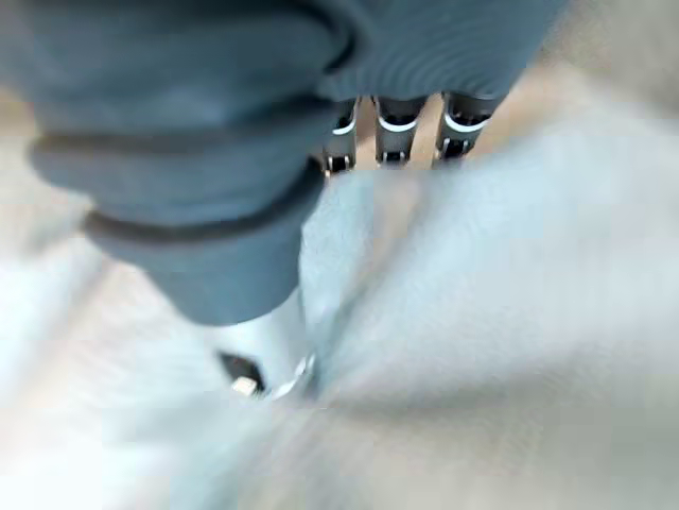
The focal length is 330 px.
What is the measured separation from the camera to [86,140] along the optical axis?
0.043 m

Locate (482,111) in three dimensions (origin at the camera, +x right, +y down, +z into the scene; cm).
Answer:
(4.5, -4.6, 9.7)

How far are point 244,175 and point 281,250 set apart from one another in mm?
18

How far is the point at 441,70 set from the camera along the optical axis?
0.057 metres

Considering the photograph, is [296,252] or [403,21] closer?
[403,21]

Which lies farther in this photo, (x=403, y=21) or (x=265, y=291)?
(x=265, y=291)

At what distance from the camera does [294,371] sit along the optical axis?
0.082 meters

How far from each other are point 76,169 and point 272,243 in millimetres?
29

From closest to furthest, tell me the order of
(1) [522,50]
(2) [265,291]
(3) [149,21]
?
(3) [149,21]
(1) [522,50]
(2) [265,291]

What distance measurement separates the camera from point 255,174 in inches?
1.90

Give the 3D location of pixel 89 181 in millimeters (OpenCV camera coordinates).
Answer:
(-32, -12, 45)

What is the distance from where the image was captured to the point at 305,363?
8.4cm

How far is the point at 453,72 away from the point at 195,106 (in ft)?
0.143

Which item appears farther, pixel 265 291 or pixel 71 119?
pixel 265 291

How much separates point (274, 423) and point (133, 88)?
0.291 ft

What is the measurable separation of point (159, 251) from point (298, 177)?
0.025 m

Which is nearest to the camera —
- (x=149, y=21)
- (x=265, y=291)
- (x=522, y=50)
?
(x=149, y=21)

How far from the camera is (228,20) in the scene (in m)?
0.042

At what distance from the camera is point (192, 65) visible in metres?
0.036

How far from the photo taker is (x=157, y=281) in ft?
0.198

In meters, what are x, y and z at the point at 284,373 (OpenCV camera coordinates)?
(-0.010, 0.025, 0.082)

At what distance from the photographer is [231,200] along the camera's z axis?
1.97 inches

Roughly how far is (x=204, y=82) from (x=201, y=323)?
0.170ft
